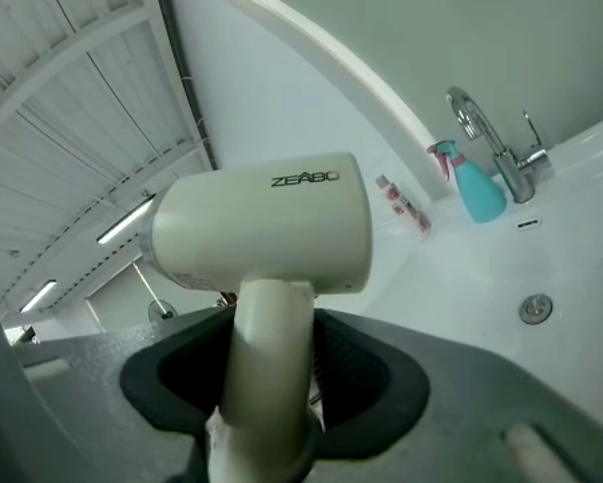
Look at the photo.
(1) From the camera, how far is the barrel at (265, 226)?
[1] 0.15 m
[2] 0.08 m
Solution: 2
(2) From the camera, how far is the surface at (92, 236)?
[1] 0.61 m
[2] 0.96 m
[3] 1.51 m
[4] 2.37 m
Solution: 4
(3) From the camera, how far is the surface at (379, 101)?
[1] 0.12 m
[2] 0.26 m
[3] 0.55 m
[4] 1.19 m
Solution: 3
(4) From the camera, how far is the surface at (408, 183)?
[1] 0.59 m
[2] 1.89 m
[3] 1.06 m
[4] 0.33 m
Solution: 1
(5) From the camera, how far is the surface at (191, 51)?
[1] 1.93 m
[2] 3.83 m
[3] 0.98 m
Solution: 3
